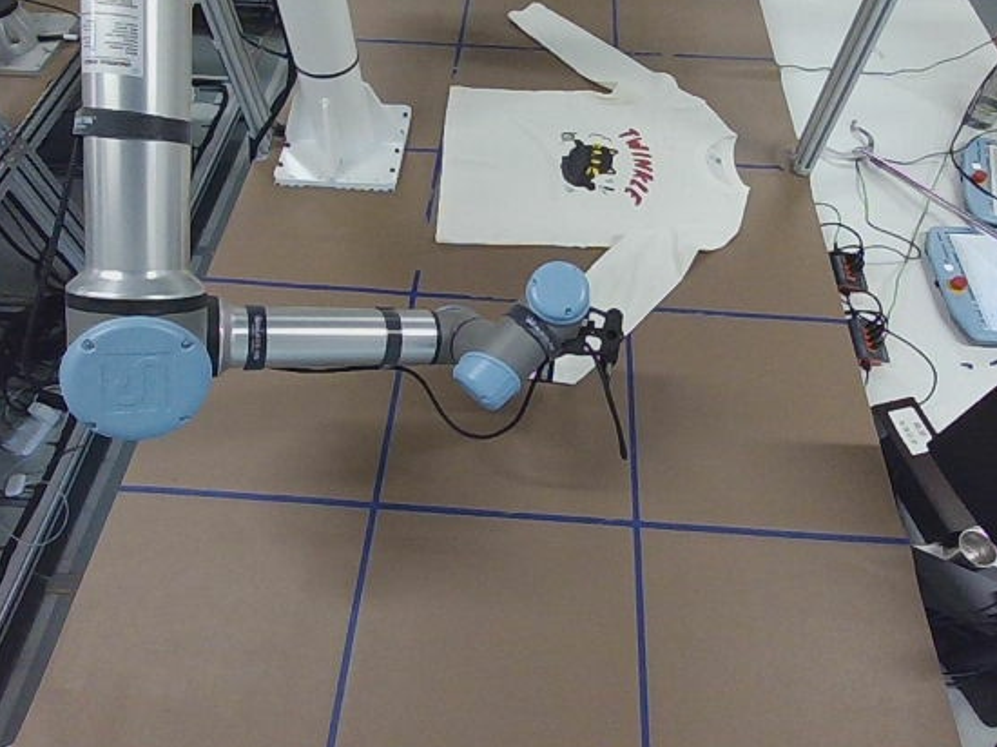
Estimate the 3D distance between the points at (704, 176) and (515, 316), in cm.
81.2
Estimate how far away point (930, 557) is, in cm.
105.2
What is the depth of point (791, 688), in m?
0.884
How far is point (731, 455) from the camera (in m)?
1.074
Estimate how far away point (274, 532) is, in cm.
100.2
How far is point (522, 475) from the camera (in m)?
1.051
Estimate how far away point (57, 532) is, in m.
1.798
